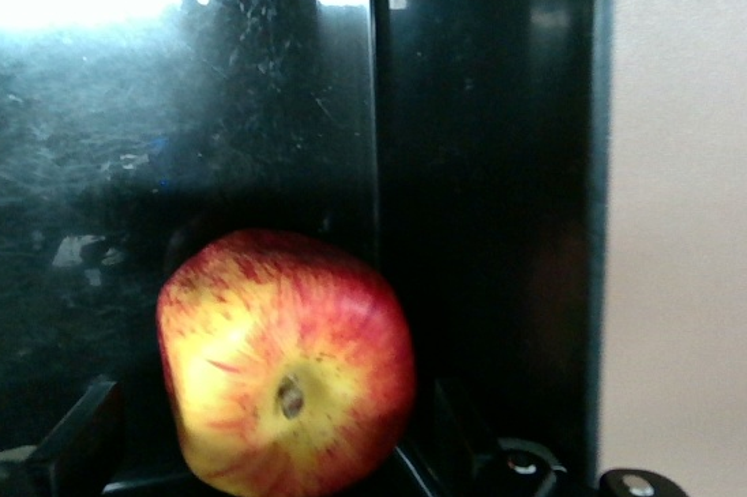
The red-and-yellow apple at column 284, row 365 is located 3.8 centimetres from the end effector's fingertips.
